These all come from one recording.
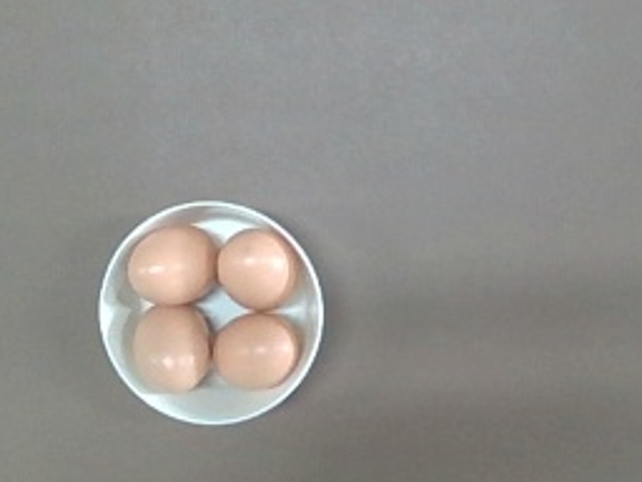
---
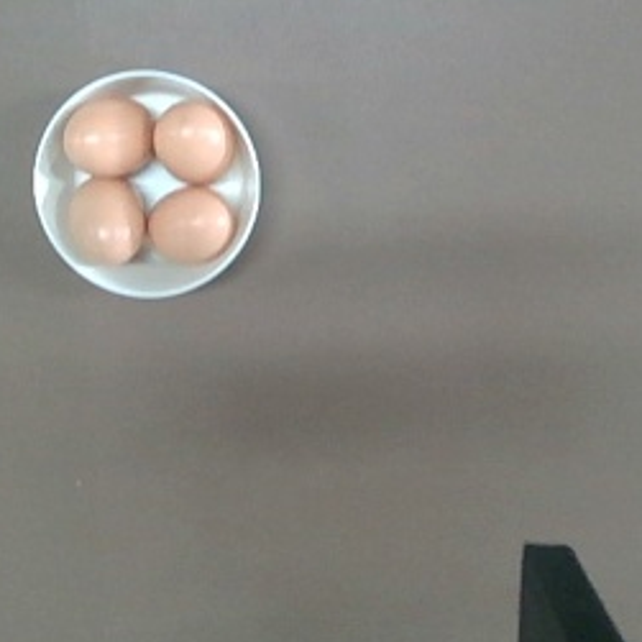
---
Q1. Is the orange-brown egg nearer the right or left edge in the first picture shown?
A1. left

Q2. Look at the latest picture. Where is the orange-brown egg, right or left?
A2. left

